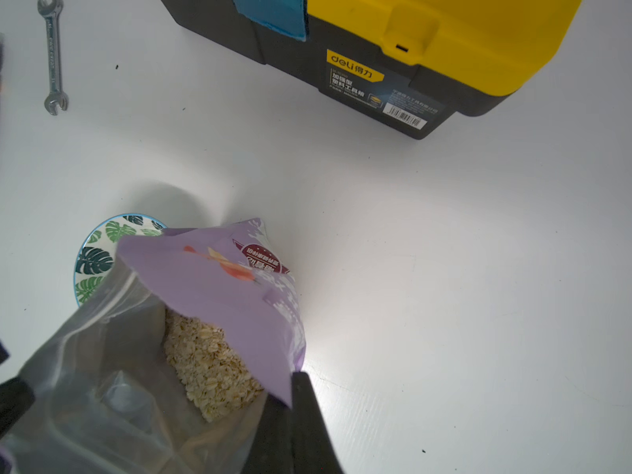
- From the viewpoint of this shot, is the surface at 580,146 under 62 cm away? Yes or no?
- yes
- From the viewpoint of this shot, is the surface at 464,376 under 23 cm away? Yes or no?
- no
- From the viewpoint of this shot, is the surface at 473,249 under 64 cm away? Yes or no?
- yes
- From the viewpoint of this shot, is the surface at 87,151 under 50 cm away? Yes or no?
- yes
